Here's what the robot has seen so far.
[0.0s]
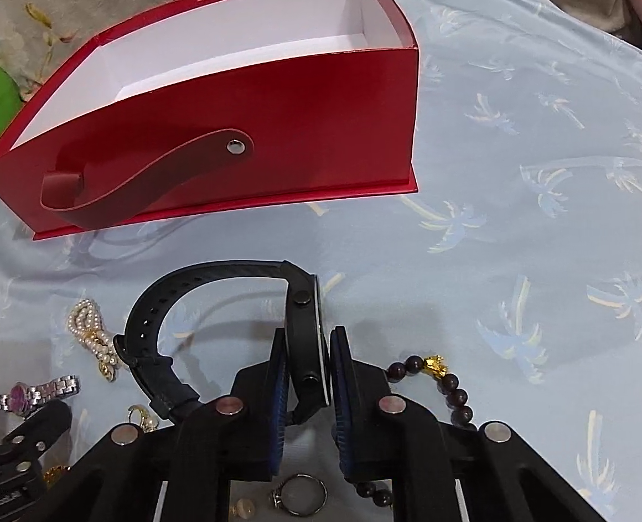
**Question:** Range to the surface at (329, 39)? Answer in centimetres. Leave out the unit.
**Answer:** 32.4

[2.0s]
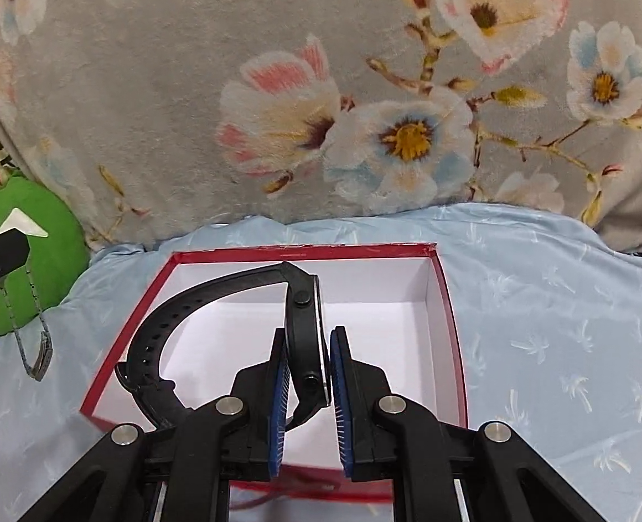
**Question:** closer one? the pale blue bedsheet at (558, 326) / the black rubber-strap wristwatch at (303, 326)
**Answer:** black rubber-strap wristwatch

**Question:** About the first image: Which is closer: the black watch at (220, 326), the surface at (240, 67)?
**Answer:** surface at (240, 67)

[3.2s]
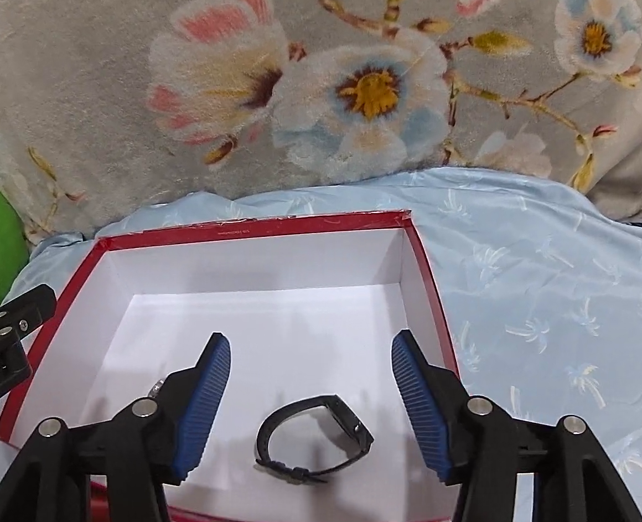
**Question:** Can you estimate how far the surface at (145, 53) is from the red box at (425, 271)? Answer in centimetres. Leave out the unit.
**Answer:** 35.5

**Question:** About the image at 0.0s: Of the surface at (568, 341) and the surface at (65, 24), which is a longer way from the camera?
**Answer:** surface at (65, 24)

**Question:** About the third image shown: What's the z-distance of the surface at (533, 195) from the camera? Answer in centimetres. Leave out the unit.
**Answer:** 38.4

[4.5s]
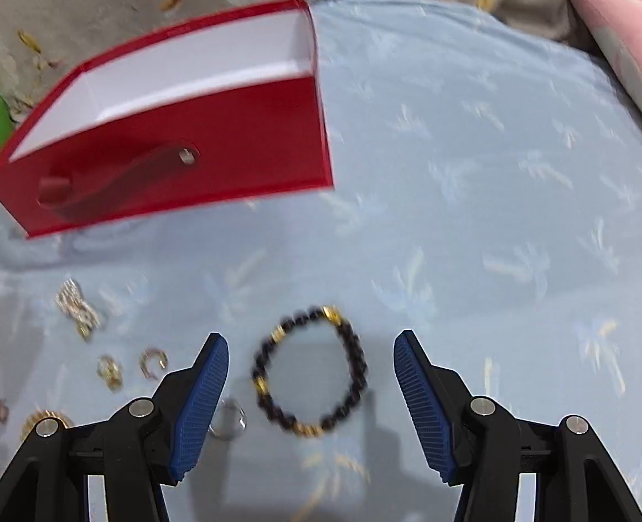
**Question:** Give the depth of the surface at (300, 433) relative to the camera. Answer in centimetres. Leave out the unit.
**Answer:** 15.3

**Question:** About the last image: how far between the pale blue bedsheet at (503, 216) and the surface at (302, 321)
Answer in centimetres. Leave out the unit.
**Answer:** 15.9

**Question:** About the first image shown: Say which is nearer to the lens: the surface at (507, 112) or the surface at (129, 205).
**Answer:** surface at (129, 205)

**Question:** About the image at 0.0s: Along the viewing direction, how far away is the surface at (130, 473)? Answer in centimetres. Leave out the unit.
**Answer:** 5.0

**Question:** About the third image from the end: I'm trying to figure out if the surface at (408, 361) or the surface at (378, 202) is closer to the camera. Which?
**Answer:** surface at (408, 361)

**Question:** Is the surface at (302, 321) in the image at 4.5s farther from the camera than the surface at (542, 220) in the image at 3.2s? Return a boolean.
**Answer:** false

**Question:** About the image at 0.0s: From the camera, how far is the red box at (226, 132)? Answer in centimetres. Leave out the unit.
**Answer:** 16.3

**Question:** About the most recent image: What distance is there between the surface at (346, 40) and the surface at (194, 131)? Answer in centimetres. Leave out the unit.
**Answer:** 29.5

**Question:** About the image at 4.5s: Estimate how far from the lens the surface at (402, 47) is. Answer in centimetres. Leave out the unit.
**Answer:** 37.1

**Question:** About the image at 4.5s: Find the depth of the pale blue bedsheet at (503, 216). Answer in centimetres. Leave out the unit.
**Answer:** 22.1

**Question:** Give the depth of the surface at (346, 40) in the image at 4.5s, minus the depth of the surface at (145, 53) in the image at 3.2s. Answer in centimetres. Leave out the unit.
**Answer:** 9.9

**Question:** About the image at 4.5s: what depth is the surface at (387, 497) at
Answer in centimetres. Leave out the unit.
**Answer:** 13.1

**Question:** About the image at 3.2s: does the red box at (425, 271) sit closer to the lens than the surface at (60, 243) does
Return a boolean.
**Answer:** true

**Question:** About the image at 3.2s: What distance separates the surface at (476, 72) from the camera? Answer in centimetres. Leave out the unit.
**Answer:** 32.3

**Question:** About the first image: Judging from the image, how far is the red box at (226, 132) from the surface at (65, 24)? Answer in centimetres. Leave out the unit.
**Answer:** 51.9

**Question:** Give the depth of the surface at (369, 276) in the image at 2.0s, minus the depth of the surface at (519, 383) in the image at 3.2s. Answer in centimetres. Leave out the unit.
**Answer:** 14.9

